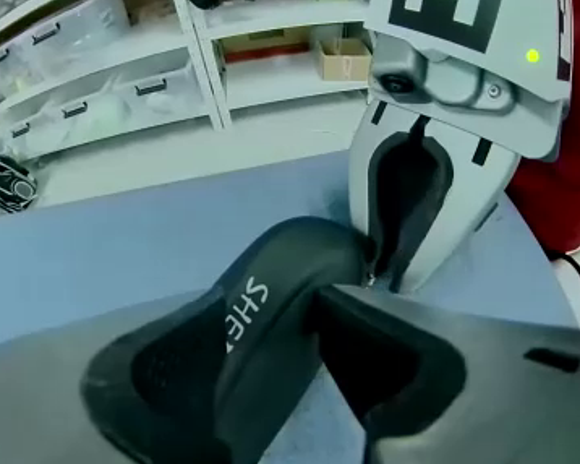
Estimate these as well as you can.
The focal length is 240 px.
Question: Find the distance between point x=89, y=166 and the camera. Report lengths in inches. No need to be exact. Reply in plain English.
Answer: Measured from the camera, point x=89, y=166 is 51 inches away.

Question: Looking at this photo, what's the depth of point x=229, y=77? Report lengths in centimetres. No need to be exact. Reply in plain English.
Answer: The estimated depth of point x=229, y=77 from the camera is 139 centimetres.

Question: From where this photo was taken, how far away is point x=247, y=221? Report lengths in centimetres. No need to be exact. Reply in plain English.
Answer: Measured from the camera, point x=247, y=221 is 20 centimetres away.

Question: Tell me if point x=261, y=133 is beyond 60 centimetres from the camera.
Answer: Yes

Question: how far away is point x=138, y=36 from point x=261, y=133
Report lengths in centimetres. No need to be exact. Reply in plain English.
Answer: The estimated distance from point x=138, y=36 to point x=261, y=133 is 94 centimetres.

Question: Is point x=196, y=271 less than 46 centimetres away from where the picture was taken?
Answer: Yes

